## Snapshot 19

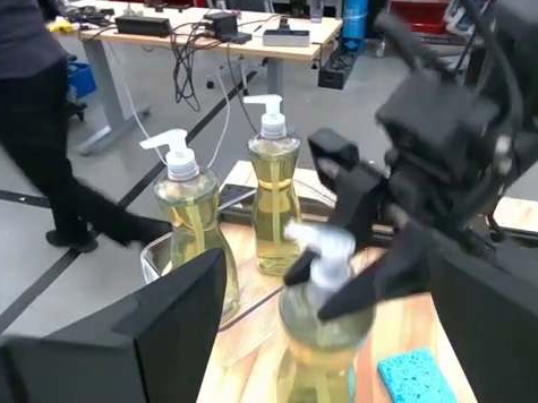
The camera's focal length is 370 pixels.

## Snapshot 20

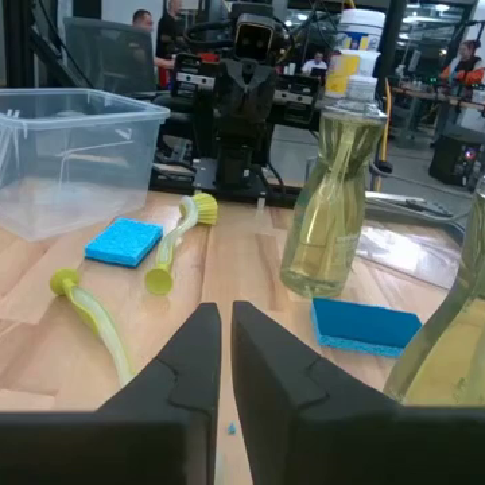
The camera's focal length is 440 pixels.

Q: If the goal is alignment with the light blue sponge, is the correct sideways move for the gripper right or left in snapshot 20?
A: Left.
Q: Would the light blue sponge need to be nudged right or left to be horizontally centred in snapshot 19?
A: Left.
